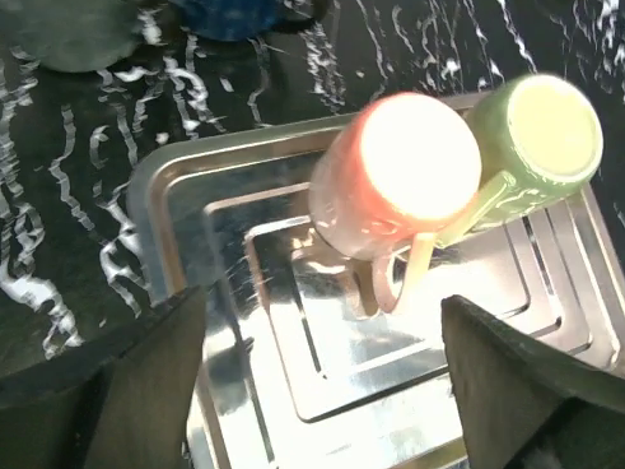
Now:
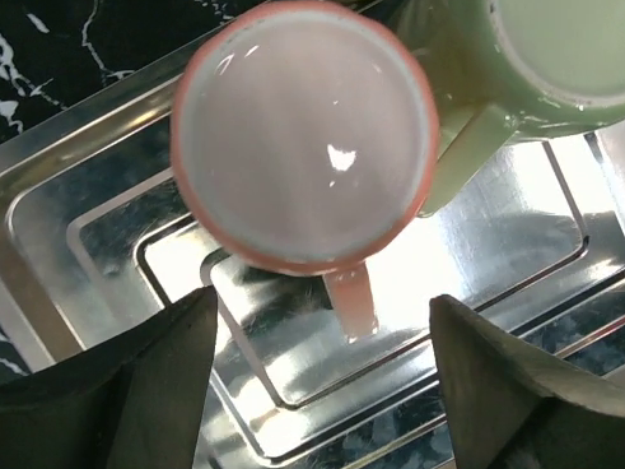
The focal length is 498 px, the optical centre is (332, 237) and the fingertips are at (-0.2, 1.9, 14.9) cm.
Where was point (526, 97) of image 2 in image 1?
[521, 169]
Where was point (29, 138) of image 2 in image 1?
[205, 143]
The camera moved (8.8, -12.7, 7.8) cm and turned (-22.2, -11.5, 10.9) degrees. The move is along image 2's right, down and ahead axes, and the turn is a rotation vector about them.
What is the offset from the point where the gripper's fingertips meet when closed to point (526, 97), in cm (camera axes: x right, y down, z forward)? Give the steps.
Same point in image 1: (521, 169)
Lens distortion: small
With the camera's turn undone = (521, 169) rotated by (22.2, 11.5, -10.9) degrees = (650, -132)
Shift in y = -132 − 97 = -229 px
Pixels from centre = -132 − 237 = -369 px
Depth = (focal length × move down − pixels from centre × move ahead) ÷ shift = (498 × (-12.7) − (-369) × 7.8) ÷ (-229) = (-6324.6 − (-2878.2)) ÷ (-229) = -3446.4 ÷ (-229) = 15.0 cm
Right of the camera = (x − centre x) × depth ÷ focal length = (526 − 332) × 15.0 ÷ 498 = 5.8 cm
Down from the camera = (y − centre y) × depth ÷ focal length = (97 − 237) × 15.0 ÷ 498 = -4.2 cm
From the fingertips = (right, down, depth) − fingertips = (5.8, -4.2, 15.0) − (-0.2, 1.9, 14.9) = (6.0, -6.1, 0.1) cm
If I closed now, would that point be between the fingertips? no
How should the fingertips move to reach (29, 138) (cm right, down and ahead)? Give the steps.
Same point in image 1: (205, 143)
Lens distortion: small
With the camera's turn undone = (205, 143) rotated by (22.2, 11.5, -10.9) degrees = (260, -55)
Shift in x = 260 − 29 = 231 px
Pixels from centre = 260 − 332 = -72 px
Depth = (focal length × move right − pixels from centre × move ahead) ÷ shift = (498 × 8.8 − (-72) × 7.8) ÷ 231 = (4382.4 − (-561.6)) ÷ 231 = 4944 ÷ 231 = 21.4 cm
Right of the camera ≈ -13.2 cm
Down from the camera ≈ -4.3 cm
From the fingertips = (right, down, depth) − fingertips = (-13.2, -4.3, 21.4) − (-0.2, 1.9, 14.9) = (-13.0, -6.2, 6.5) cm
If I closed now, would that point be between the fingertips? no
